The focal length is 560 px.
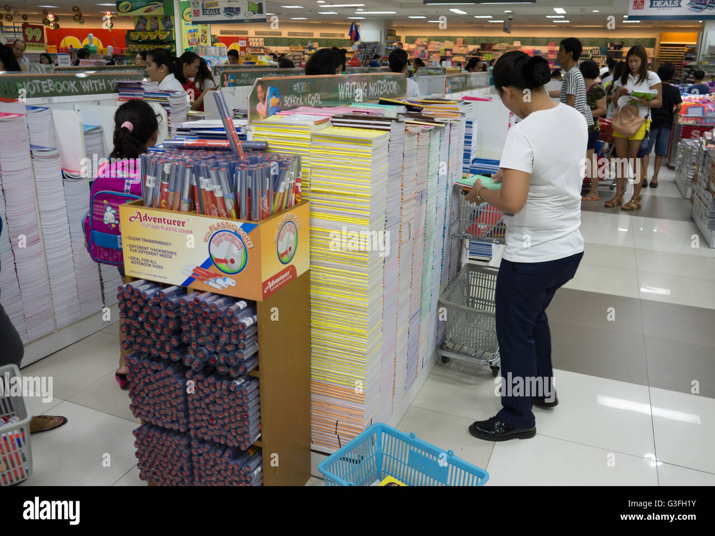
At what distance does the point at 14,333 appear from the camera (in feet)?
8.69

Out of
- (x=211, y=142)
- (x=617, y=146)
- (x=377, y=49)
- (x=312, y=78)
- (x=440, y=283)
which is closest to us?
(x=211, y=142)

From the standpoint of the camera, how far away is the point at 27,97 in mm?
3754

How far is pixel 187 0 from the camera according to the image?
14211 millimetres

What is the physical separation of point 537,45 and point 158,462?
26.2m

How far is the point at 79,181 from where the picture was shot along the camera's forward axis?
3692 mm

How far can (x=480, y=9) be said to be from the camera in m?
17.9

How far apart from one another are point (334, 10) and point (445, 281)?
1927cm

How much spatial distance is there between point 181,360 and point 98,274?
2.15 meters

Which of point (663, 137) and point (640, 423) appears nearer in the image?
point (640, 423)

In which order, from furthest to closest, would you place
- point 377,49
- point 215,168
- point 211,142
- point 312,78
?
point 377,49, point 312,78, point 211,142, point 215,168

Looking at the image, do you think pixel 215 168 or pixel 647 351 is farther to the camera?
pixel 647 351

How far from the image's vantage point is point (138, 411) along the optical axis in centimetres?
218

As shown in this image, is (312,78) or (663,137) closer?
(312,78)

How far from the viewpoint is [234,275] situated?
1.92 m

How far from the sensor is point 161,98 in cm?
438

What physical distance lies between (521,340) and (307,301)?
42.6 inches

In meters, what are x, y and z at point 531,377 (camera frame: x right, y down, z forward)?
(0.86, 0.54, 2.75)

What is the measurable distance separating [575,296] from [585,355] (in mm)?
1003

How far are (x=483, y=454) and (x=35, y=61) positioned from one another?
44.4 feet

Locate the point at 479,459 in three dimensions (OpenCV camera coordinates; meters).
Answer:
(0.59, 0.92, 2.69)

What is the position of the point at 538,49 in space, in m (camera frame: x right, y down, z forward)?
(7.86, -9.51, 24.27)

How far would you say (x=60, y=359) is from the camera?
11.7ft
